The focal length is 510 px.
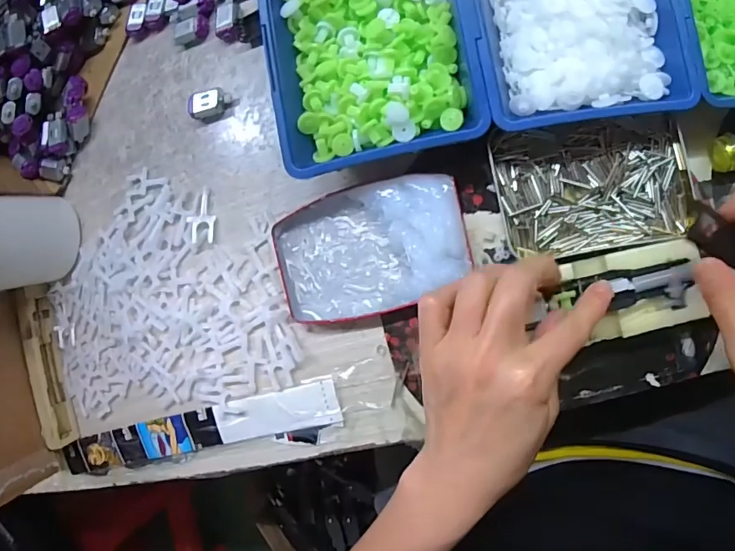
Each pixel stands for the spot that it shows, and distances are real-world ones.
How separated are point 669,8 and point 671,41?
0.070ft

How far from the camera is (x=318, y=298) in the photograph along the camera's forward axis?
34.3cm

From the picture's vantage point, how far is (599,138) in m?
0.281

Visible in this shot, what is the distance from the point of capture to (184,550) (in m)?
1.014

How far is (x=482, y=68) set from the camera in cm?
26.1

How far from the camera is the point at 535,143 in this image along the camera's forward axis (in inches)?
11.53

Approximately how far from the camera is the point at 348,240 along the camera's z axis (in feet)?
1.104

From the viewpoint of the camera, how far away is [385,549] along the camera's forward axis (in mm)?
261

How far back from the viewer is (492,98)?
10.35 inches

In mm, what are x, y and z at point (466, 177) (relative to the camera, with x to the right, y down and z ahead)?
(61, -62, 316)

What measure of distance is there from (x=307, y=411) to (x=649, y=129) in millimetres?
293

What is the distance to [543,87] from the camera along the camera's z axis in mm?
270

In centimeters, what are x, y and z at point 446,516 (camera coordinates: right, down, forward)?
(3.7, 12.6, 24.5)

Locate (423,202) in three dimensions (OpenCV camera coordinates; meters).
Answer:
(0.033, -0.044, 0.305)
